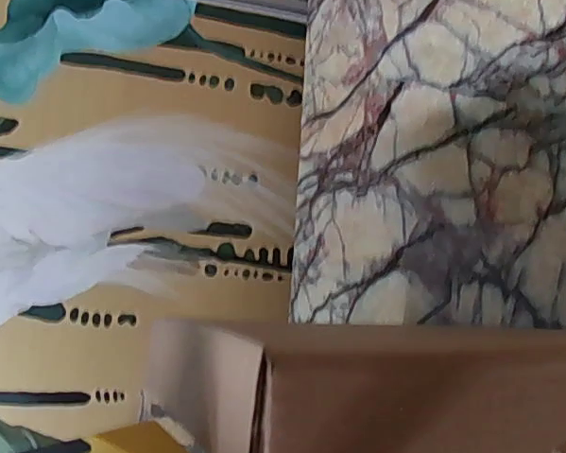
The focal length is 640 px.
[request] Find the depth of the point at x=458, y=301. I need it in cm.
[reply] 36.3cm
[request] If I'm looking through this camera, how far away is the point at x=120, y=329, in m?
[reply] 0.674m
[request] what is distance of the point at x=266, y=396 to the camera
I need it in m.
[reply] 0.144m
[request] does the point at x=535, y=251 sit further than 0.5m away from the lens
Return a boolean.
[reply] False
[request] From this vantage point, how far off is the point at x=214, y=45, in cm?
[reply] 73.3cm
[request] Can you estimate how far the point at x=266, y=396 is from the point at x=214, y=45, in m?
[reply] 0.646m
